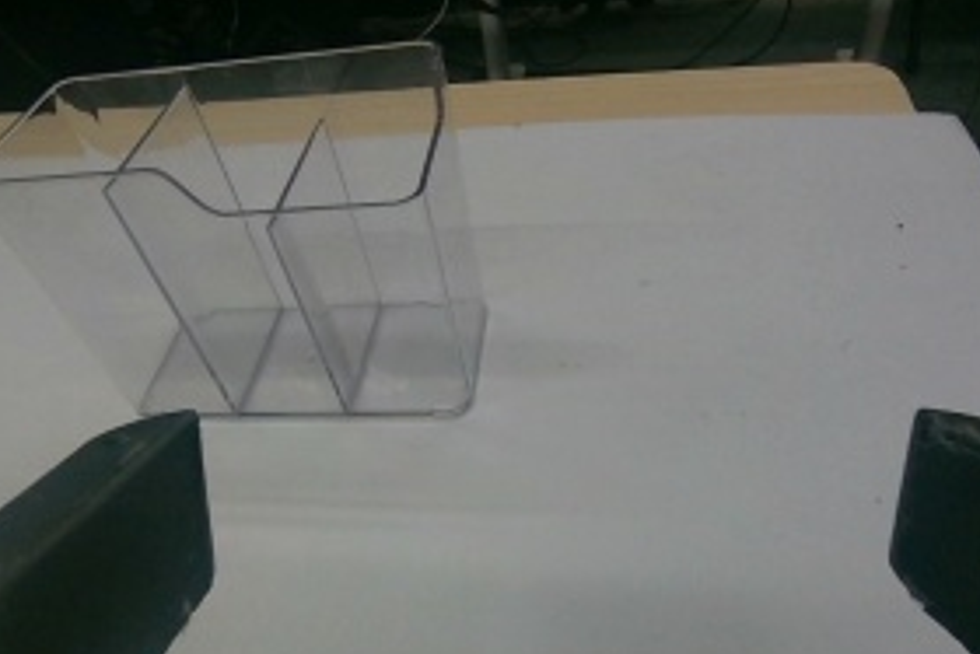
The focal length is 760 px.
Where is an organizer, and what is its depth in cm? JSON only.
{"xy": [295, 232], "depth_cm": 20.7}
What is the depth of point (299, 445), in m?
0.258
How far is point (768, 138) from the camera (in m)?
0.340
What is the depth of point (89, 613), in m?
0.068
